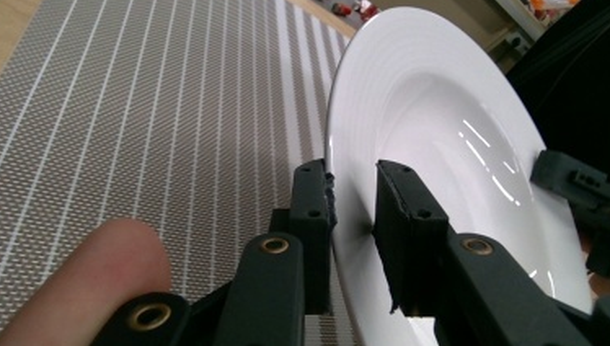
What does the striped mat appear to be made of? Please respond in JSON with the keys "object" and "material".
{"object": "striped mat", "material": "woven synthetic fibre"}
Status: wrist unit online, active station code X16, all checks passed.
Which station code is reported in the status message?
The reported station code is X16.
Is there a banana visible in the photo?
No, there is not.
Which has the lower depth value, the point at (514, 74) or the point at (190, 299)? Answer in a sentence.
In the depth comparison of the point at (514, 74) and the point at (190, 299), the closer one is the point at (190, 299).
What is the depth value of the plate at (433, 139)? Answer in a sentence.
The camera sees the plate at (433, 139) at a depth of 7.7 inches.
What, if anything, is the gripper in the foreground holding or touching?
The gripper is holding the rim of a white dish between its jaws.
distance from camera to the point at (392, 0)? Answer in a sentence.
The estimated depth of the point at (392, 0) from the camera is 63.6 inches.
